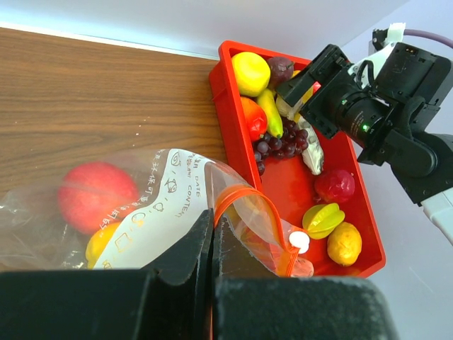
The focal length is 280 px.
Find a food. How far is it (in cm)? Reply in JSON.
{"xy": [321, 219], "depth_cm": 50.9}
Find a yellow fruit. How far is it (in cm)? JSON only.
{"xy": [345, 239], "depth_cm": 52.3}
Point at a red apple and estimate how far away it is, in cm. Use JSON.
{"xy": [95, 188], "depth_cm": 28.1}
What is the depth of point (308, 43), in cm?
60.5
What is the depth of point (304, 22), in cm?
52.6
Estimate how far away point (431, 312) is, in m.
0.564
